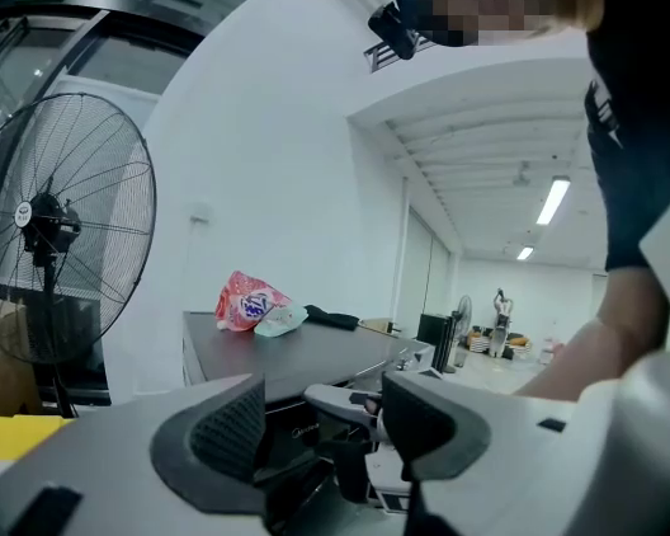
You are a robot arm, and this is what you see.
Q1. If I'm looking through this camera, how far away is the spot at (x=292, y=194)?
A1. About 44.3 in.

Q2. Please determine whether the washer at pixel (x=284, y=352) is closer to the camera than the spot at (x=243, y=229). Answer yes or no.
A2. yes

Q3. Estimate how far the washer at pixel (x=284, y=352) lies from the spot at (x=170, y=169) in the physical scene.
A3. Approximately 36.2 in.

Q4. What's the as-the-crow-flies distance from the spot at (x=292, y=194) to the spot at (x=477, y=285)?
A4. roughly 213.0 in

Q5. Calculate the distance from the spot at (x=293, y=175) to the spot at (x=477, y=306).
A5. 215.7 in

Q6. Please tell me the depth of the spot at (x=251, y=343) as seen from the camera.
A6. Close to 15.4 in.

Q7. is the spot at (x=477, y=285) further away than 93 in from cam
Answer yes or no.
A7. yes

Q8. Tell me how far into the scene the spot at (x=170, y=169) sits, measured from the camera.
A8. Approximately 24.9 in.

